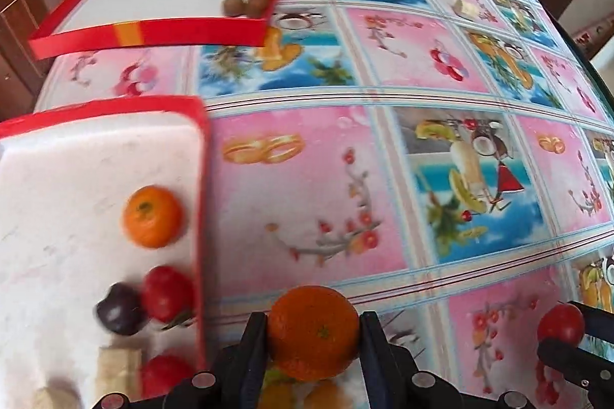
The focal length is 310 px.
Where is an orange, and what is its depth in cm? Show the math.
Location: (312, 329)
Opposite edges: (267, 333), (358, 333)
Apparent size = 358 - 267 = 91 px
Real size: about 3.2 cm
Depth = focal length * real size / apparent size = 310 * 3.2 / 91 = 10.9 cm
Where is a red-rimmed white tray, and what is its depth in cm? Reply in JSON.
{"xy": [117, 7], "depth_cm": 22.6}
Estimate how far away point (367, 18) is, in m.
0.263
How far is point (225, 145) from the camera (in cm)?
19.8
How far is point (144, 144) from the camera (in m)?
0.185
